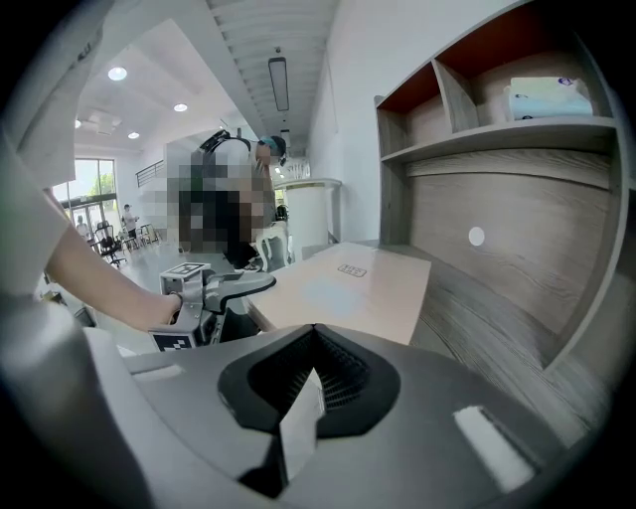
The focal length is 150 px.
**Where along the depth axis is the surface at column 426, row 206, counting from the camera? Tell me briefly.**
Looks like 45.5 centimeters.

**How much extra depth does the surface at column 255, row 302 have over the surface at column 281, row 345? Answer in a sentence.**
The gap is 10.9 centimeters.

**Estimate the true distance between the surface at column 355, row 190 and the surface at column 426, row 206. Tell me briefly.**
Close to 75.3 centimeters.

